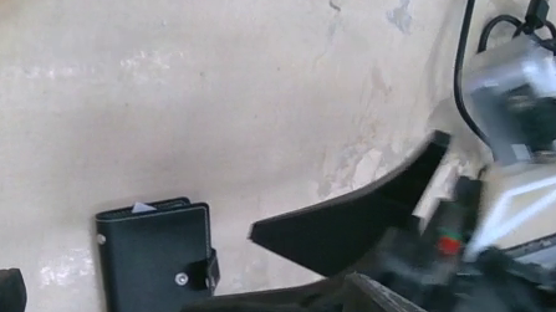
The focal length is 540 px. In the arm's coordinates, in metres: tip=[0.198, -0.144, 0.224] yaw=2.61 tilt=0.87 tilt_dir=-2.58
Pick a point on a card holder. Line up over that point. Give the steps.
Card holder: pixel (159, 267)
Where the gripper would land: (28, 202)
Gap right in the picture ≈ 0.084 m
Gap up in the picture ≈ -0.048 m
Picture right, in the arm's axes = (cos(yaw), sin(yaw)) = (cos(2.61), sin(2.61)) = (-0.862, 0.507)
Picture up, in the arm's axes = (-sin(yaw), cos(yaw)) = (-0.507, -0.862)
Move = gap right × picture right + gap up × picture up = 0.084 × (-0.862, 0.507) + (-0.048) × (-0.507, -0.862) = (-0.048, 0.084) m
Target = tip + move = (0.198, -0.144) + (-0.048, 0.084) = (0.150, -0.060) m
Distance to move = √((-0.048)² + 0.084²) = 0.097 m
Lined up before the move (within 0.02 m)? 0.097 ≥ 0.02, so no
